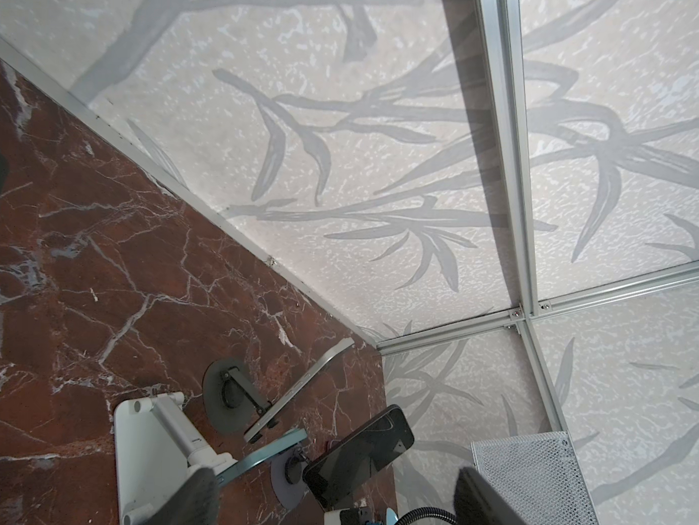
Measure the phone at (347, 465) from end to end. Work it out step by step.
Physical span ≈ 14.6 cm
Endpoints: (311, 492), (407, 423)
Span in the image = √((407 − 311)² + (492 − 423)²) = 118 px
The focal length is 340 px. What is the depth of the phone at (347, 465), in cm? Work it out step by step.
Depth = focal length × physical span ÷ span in the image = 340 × 14.6 ÷ 118 = 42.1 cm
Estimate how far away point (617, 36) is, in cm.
34.2
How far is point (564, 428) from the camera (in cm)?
69.8
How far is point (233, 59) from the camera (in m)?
0.340
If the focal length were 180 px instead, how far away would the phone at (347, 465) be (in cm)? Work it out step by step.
Depth = focal length × physical span ÷ span in the image = 180 × 14.6 ÷ 118 = 22.3 cm
